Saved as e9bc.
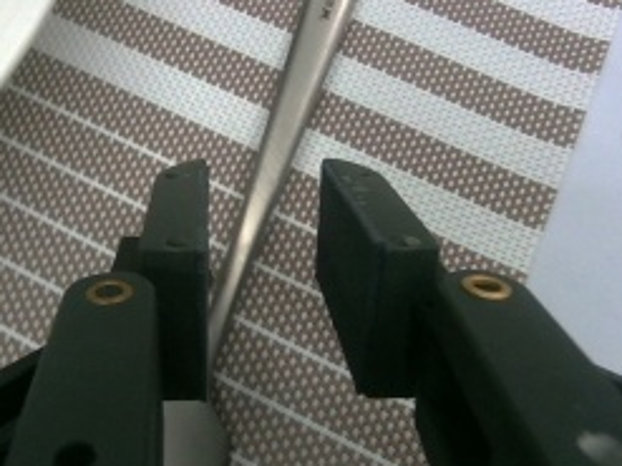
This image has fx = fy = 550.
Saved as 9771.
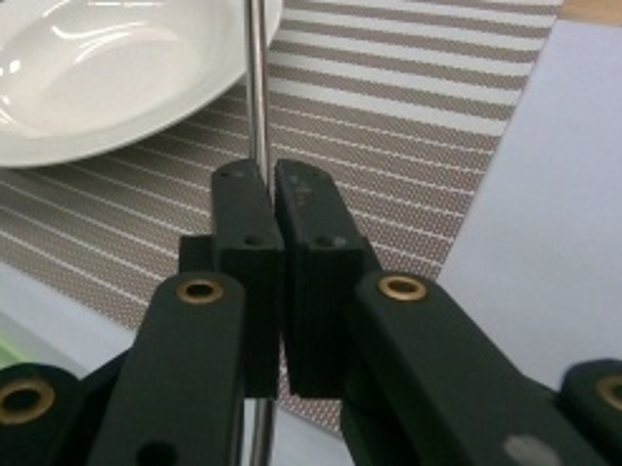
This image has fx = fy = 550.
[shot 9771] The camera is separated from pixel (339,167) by 0.256 m.
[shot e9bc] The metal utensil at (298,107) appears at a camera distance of 0.132 m.
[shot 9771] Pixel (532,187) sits 0.239 m from the camera.
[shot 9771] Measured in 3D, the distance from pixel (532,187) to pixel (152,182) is 0.169 m.
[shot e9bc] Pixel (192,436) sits 0.101 m from the camera.
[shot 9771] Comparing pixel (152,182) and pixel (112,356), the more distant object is pixel (152,182).
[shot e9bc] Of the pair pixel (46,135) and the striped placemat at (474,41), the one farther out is the striped placemat at (474,41).
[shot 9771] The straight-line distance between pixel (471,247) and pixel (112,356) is 0.145 m.
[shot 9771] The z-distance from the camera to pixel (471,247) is 0.222 m.
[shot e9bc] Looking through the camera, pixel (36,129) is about 0.124 m away.
